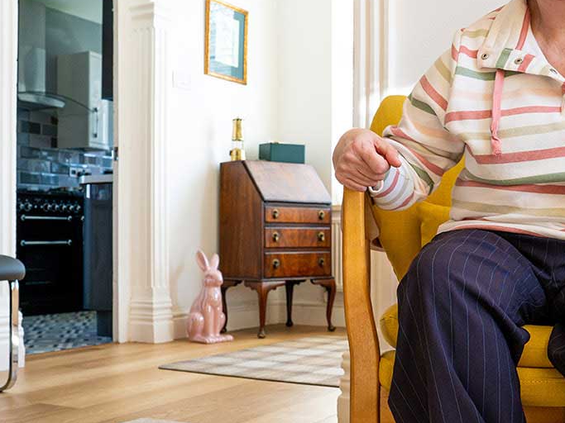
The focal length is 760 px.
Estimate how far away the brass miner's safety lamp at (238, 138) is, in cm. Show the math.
Endpoints: (234, 117), (237, 161)
Physical size ≈ 25.5 cm
Size in pixels = √((237 − 234)² + (161 − 117)²) = 44 px
Depth = focal length × physical size / size in pixels = 760 × 25.5 / 44 = 440.5 cm
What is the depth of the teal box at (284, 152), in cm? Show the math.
Endpoints: (258, 151), (305, 154)
Physical size ≈ 28.8 cm
Size in pixels = √((305 − 258)² + (154 − 151)²) = 47 px
Depth = focal length × physical size / size in pixels = 760 × 28.8 / 47 = 465.7 cm
